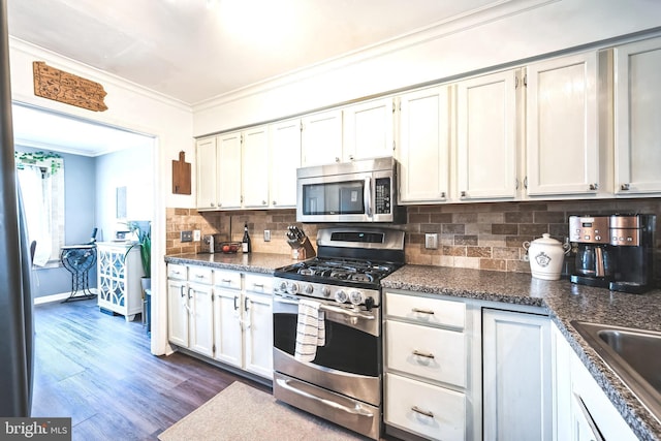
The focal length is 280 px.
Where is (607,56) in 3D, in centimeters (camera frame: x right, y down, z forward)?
(149, -88, 150)

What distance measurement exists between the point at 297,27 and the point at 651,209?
2.41 m

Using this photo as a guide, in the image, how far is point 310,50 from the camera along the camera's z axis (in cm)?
209

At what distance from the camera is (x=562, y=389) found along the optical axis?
47.0 inches

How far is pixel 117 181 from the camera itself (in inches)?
191

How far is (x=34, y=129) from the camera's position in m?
3.87

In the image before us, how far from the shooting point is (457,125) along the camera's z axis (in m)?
1.85

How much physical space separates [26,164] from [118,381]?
14.1ft

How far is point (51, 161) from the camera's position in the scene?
466cm

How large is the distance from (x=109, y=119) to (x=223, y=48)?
4.21ft

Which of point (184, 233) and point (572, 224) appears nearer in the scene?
point (572, 224)

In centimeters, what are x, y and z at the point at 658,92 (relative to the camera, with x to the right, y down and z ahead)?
(164, -64, 140)

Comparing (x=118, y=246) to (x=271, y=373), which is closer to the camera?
(x=271, y=373)

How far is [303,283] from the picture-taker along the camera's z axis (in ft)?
6.26

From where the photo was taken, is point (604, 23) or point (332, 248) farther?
point (332, 248)

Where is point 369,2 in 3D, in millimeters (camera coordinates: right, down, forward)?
(228, -1281, 1642)

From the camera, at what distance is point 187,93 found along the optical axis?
282 cm

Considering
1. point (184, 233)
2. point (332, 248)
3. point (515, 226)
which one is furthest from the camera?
point (184, 233)

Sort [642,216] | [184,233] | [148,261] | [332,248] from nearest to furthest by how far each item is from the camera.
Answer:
[642,216]
[332,248]
[184,233]
[148,261]

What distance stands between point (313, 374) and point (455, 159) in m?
1.73

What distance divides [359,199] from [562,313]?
1.32 meters

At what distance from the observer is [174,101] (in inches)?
116

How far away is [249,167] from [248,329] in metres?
1.51
